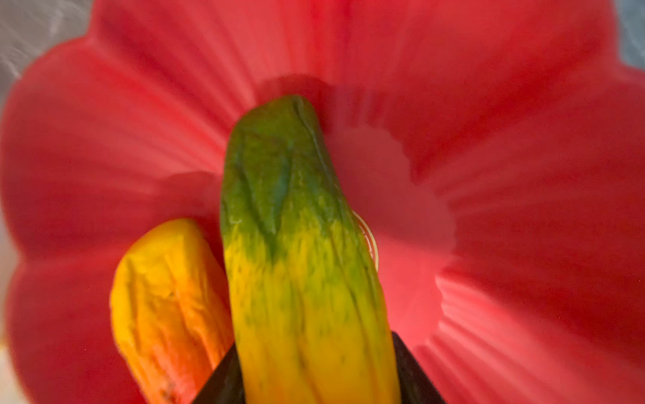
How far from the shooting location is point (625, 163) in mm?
80

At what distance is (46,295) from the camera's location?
0.113 metres

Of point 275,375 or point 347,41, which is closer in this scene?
point 275,375

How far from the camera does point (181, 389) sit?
10.3 cm

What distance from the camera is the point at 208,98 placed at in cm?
11.7

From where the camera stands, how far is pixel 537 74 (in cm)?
8.2

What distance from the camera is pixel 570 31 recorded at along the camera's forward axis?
0.236ft

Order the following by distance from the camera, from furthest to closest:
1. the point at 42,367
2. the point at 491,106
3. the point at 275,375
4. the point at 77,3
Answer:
the point at 77,3 > the point at 42,367 > the point at 491,106 > the point at 275,375

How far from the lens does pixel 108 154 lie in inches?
4.44

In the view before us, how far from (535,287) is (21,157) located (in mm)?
210

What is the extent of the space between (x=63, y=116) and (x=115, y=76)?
1.01 inches

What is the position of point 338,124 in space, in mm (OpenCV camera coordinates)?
(8, -35, 125)

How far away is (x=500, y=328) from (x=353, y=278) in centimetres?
9.2

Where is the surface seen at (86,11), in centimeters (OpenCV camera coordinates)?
(-13.0, -9.8, 14.1)

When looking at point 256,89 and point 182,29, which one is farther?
point 256,89

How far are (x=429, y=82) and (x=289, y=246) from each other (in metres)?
0.081

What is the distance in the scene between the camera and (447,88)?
9.9 cm

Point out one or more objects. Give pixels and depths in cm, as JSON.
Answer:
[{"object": "red dish", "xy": [522, 132], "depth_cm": 9.3}, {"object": "green-yellow mango", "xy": [301, 253], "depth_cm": 6.9}, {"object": "yellow-orange fruit", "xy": [169, 305], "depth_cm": 10.8}]
